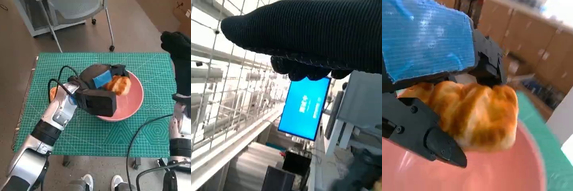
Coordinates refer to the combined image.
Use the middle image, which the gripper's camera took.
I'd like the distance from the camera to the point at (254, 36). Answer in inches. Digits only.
2.8
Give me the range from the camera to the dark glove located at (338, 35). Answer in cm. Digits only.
5.7
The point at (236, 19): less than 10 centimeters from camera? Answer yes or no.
yes
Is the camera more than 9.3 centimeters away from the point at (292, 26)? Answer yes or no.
no
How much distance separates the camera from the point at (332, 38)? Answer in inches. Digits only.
2.3
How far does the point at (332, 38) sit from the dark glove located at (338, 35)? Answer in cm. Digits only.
0.2
